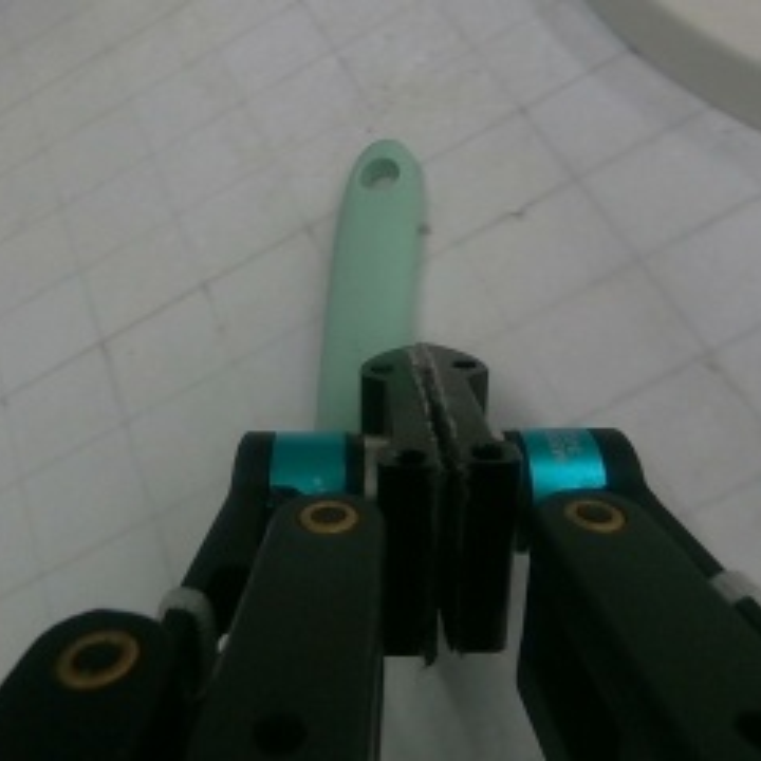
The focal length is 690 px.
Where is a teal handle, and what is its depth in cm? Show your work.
Location: (382, 220)
Opposite edges: (331, 282), (413, 291)
Apparent size = √((413 − 331)² + (291 − 282)²) = 82 px
True size ≈ 1.4 cm
Distance from the camera = focal length × true size / apparent size = 690 × 1.4 / 82 = 11.8 cm
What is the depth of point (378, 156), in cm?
13.2
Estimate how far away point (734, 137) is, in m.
0.118
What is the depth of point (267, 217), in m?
0.139
